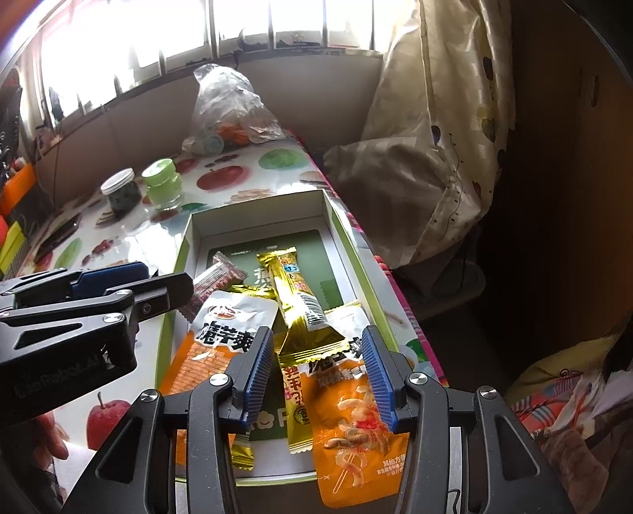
> From where this photo was taken, how far away is the pale patterned curtain located at [435, 138]?
40.2 centimeters
> Let me know the depth of the orange noodle-snack pouch located at [356, 426].
9.6 centimeters
> distance camera the surface at [468, 235]
55.4 centimeters
> State how much farther from the camera the surface at [181, 85] is than the gold bar wrapper located at [297, 292].
24.7 centimeters
> What's the camera's distance to the surface at [488, 369]?
59.1 centimeters
> What is the true 3D distance from the pale patterned curtain located at [435, 138] to the white-and-orange pouch located at [222, 336]?
50.6 centimeters
> From the viewpoint of this shot, is the white-and-orange pouch located at [222, 336] under 20 centimeters away? True or false?
True
> What's the distance from my viewpoint to the surface at [150, 290]?
9.6 centimeters
